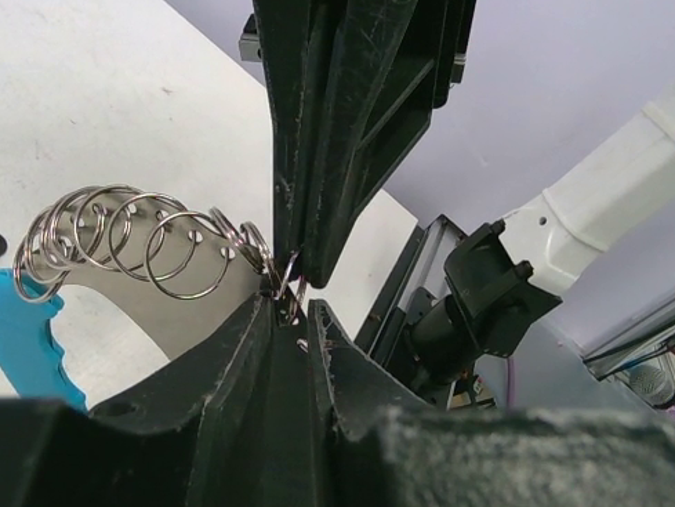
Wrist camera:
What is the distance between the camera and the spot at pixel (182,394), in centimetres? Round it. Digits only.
8
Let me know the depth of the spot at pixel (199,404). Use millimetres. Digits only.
76
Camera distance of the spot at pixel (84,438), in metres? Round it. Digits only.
0.04
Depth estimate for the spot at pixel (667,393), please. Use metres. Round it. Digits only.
0.78
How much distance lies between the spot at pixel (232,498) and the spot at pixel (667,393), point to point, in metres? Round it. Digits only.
0.85
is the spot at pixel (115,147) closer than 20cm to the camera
No.
